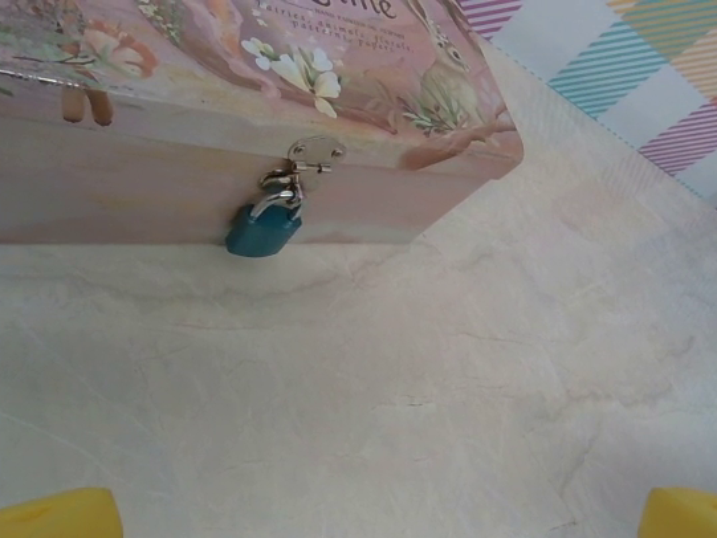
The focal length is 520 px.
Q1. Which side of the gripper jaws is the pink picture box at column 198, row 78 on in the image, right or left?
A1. left

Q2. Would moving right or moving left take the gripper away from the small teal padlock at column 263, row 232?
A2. right

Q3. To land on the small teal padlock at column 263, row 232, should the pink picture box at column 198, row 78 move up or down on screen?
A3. down

